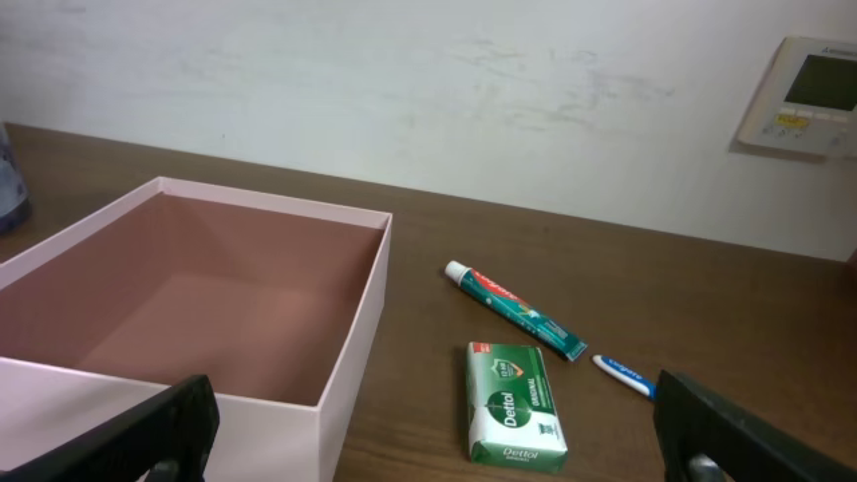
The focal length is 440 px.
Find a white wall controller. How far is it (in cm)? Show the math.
Position in the image: (801, 114)
Endpoints: (796, 150), (812, 39)
Size in the image = sqrt((812 - 796)**2 + (150 - 39)**2) = 112 px
True size ~ 12.8 cm
Depth = focal length * true size / size in the image = 440 * 12.8 / 112 = 50.3 cm
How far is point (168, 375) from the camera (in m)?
0.295
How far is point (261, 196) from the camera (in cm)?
34.4
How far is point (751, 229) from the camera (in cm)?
60.5
